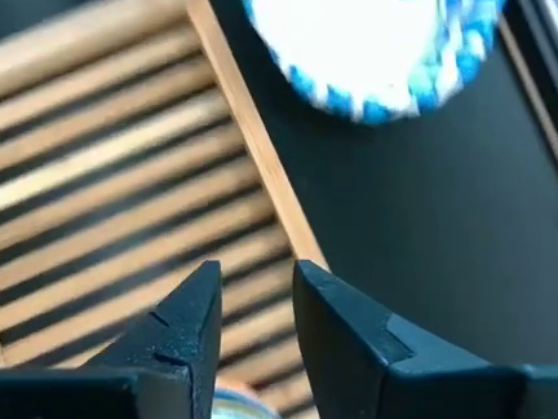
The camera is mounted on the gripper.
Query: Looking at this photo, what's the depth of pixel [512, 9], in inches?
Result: 13.5
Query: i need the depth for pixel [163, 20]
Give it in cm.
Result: 28.9
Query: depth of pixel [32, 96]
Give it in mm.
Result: 282
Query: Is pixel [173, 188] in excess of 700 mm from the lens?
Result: No.
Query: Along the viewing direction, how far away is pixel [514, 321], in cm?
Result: 33.7
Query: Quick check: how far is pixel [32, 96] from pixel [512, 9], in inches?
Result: 14.4
